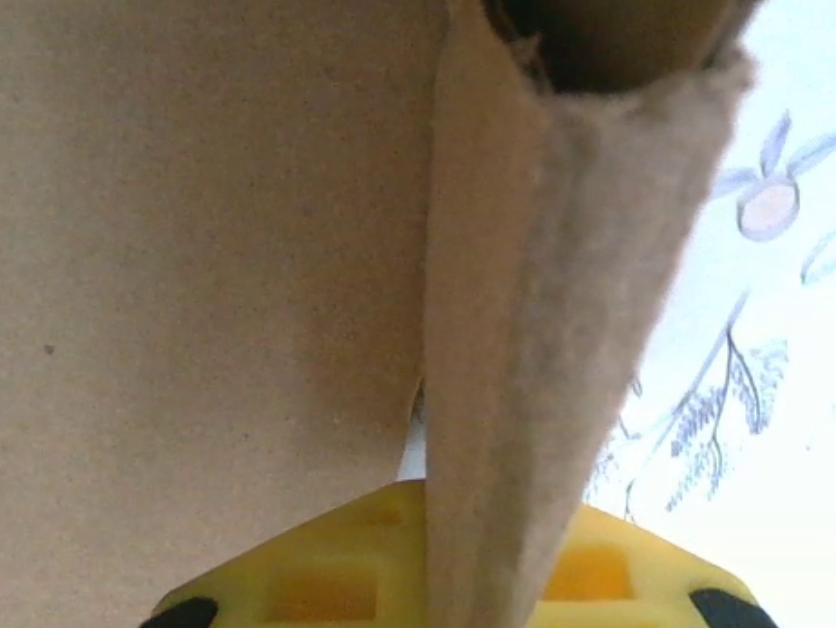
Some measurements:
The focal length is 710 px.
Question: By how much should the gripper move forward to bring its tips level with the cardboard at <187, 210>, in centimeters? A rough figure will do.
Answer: 1cm or so.

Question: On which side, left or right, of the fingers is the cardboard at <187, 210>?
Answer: Easy: left.

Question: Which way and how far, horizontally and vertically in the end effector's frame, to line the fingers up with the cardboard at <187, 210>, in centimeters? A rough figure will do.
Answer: You'd move 3cm to the left and 4cm up.

